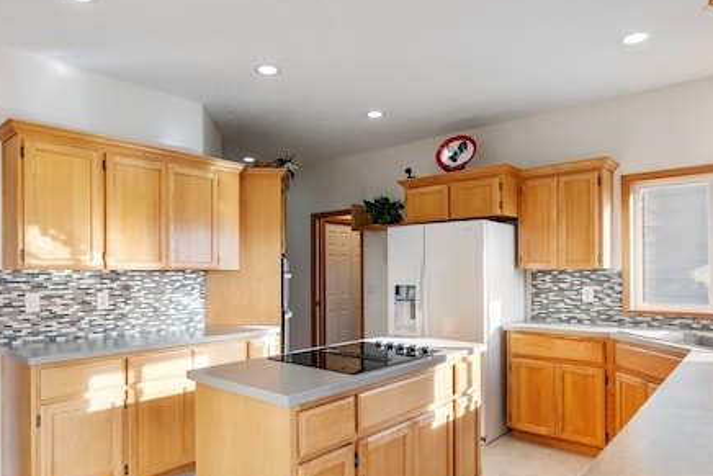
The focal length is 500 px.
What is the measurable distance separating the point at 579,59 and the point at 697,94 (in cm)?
109

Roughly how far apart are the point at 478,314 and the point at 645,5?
2153 mm

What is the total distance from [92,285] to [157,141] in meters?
1.18

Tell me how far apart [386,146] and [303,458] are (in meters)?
4.05

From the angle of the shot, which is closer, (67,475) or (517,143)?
(67,475)

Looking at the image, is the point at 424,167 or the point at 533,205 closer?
the point at 533,205

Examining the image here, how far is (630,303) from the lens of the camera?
3.95m

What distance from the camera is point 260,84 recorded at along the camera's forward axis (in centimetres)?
360

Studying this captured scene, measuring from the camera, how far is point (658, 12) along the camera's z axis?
2775 mm

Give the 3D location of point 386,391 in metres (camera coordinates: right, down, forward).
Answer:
(0.13, 0.67, 2.11)

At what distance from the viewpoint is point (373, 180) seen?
5.48 m

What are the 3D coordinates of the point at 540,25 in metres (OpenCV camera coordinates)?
(0.99, -1.15, 2.87)

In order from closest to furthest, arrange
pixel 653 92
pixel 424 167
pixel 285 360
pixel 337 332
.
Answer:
pixel 285 360
pixel 653 92
pixel 424 167
pixel 337 332

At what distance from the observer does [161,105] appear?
3.77 meters

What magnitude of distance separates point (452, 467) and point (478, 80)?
2566 mm

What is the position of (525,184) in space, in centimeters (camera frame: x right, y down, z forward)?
(136, -42, 416)

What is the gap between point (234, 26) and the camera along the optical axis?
2777 mm

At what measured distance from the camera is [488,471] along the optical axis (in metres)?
3.25

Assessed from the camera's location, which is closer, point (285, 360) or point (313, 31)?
point (285, 360)

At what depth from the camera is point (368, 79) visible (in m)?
3.57

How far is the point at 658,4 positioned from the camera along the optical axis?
2690 millimetres

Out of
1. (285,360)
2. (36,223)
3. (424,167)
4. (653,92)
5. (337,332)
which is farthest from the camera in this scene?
(337,332)

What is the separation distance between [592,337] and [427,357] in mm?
1754
